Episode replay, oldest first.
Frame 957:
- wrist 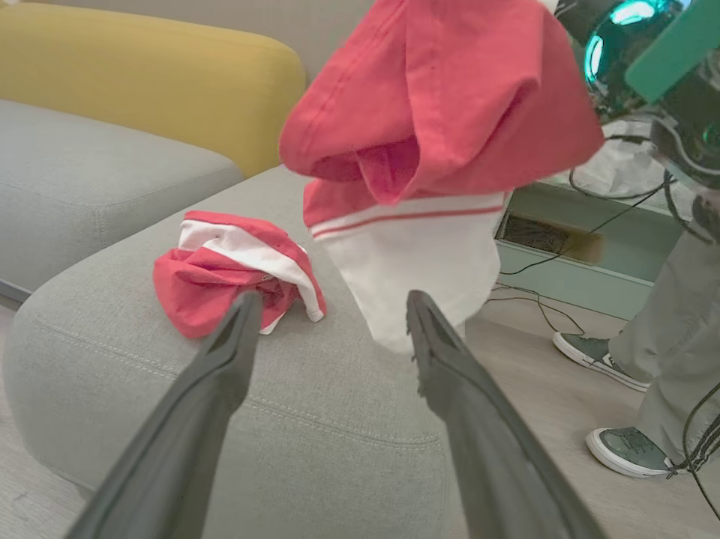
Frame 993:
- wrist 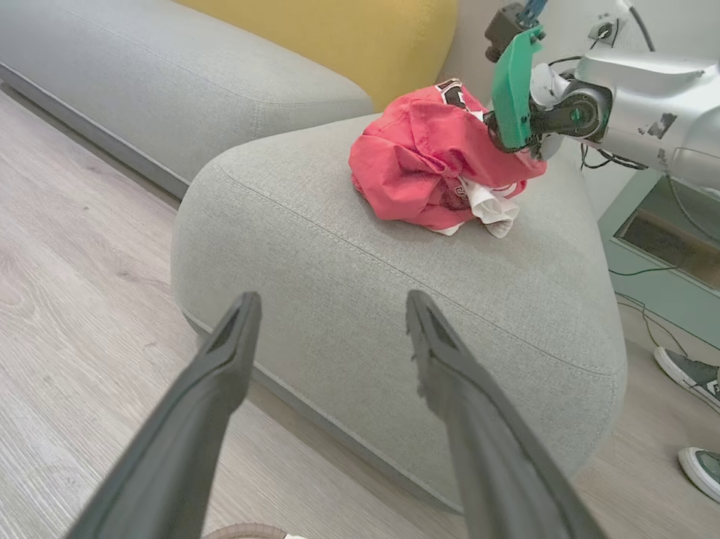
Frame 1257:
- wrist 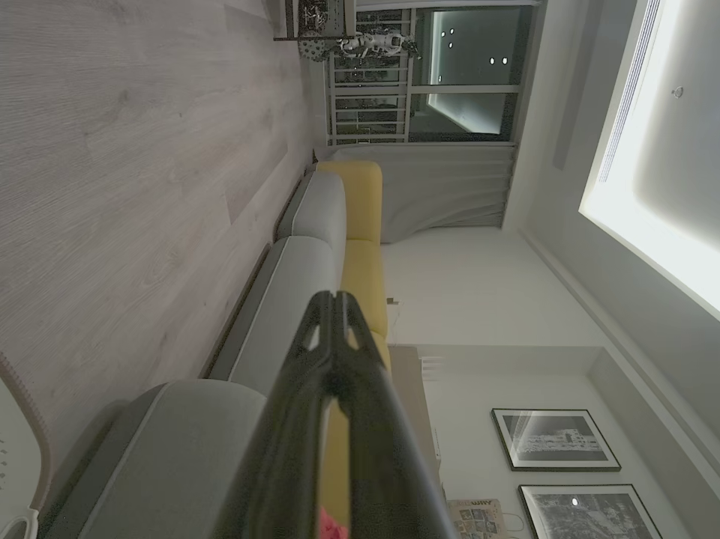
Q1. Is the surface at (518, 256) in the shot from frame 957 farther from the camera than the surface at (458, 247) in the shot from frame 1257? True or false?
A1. false

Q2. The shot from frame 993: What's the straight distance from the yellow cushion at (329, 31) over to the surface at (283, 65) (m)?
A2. 0.356 m

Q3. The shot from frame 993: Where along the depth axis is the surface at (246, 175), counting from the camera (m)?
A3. 0.426 m

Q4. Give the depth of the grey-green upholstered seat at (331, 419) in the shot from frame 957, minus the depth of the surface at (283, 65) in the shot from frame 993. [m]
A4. -0.512 m

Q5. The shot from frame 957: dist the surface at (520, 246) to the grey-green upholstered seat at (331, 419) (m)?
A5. 1.264 m

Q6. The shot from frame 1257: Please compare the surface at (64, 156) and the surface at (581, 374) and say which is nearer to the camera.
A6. the surface at (64, 156)

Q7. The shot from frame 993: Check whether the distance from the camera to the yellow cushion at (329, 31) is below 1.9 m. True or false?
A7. true

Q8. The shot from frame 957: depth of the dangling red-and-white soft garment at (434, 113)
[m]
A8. 0.159 m

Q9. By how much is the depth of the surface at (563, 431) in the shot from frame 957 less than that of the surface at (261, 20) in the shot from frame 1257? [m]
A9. 0.858 m

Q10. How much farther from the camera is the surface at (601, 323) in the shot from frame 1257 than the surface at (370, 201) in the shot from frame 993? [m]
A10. 2.487 m

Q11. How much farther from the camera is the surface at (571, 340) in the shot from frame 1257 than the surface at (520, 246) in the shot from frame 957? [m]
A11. 1.293 m

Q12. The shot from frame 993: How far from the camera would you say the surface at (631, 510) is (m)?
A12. 0.647 m

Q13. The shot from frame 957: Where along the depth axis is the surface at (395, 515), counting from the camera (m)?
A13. 0.369 m

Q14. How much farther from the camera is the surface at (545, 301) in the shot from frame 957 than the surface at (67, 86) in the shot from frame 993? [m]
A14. 0.546 m

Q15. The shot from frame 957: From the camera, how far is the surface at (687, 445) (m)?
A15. 0.727 m

